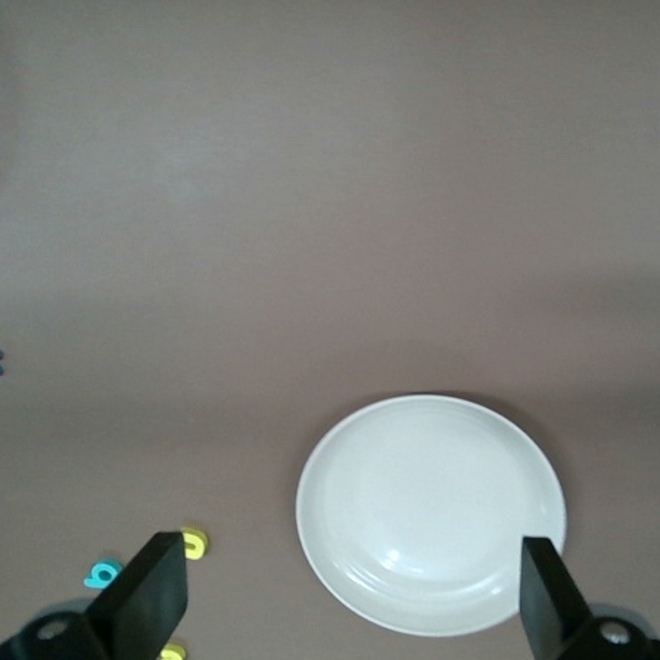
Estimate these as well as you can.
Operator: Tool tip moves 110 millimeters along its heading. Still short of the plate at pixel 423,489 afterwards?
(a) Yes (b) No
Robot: a
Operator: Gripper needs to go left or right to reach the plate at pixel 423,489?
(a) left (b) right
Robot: b
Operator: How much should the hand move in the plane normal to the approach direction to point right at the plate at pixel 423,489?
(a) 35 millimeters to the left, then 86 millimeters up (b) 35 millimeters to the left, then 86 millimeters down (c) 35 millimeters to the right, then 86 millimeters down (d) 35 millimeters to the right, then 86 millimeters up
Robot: c
